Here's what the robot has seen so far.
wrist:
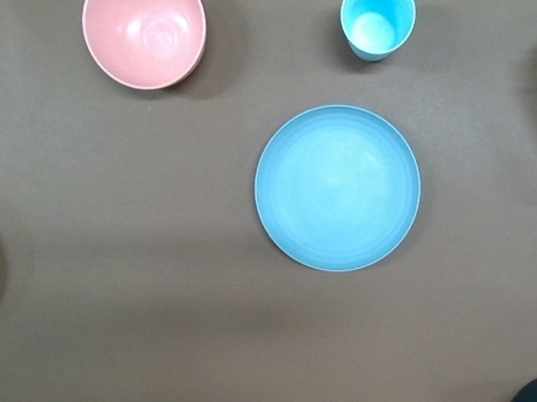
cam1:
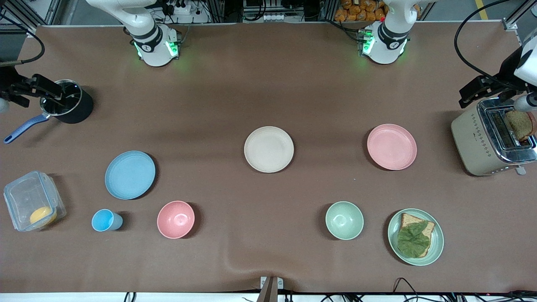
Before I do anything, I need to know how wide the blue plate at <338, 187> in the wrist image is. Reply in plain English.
I'd put it at 0.205 metres.
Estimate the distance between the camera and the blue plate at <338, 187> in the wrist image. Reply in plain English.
The blue plate at <338, 187> in the wrist image sits about 0.594 metres away.
